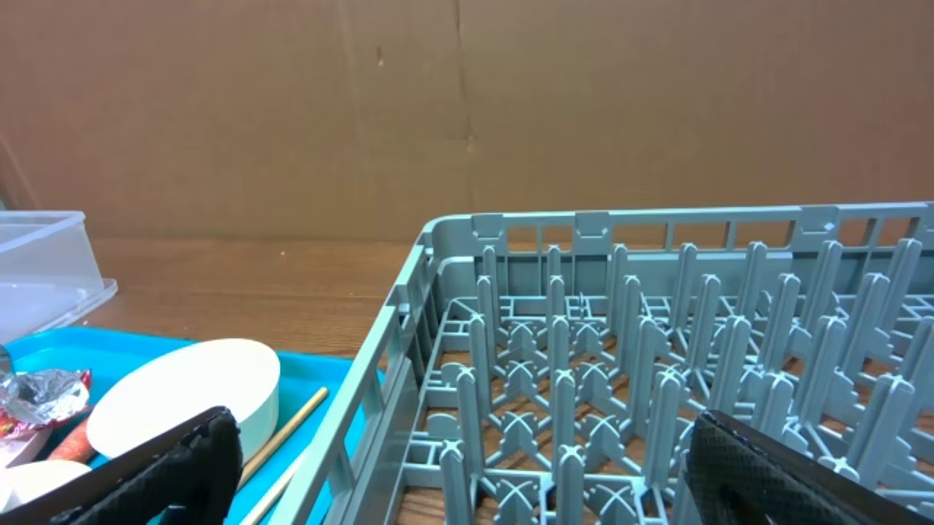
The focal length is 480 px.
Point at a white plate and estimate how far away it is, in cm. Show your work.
Pixel: (215, 372)
Opposite edges: (103, 395), (277, 401)
Size in pixels = sqrt((277 - 103)^2 + (401 - 395)^2) = 174 px
Physical size: about 12.1 cm
Distance from the camera = focal length * physical size / size in pixels = 480 * 12.1 / 174 = 33.4 cm
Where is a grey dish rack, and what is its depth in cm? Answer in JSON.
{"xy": [777, 334], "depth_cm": 33.7}
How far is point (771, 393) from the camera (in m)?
0.23
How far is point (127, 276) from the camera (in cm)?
63.9
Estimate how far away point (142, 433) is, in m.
0.30
